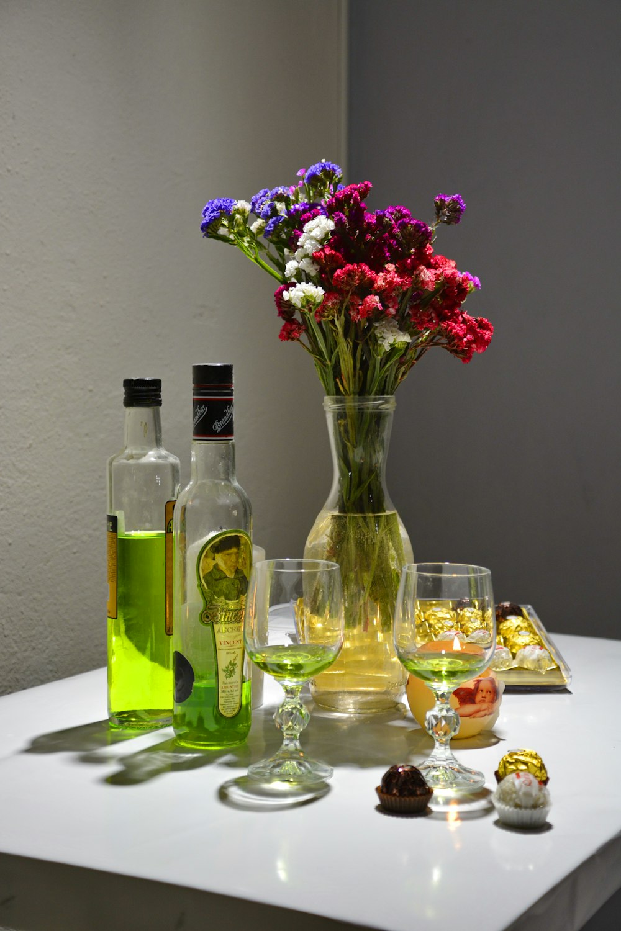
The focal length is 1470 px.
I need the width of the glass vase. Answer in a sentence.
The glass vase has a width of 3.4 inches.
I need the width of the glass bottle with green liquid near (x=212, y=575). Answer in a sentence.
The glass bottle with green liquid near (x=212, y=575) has a width of 2.2 inches.
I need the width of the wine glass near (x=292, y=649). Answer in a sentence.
The wine glass near (x=292, y=649) has a width of 2.7 inches.
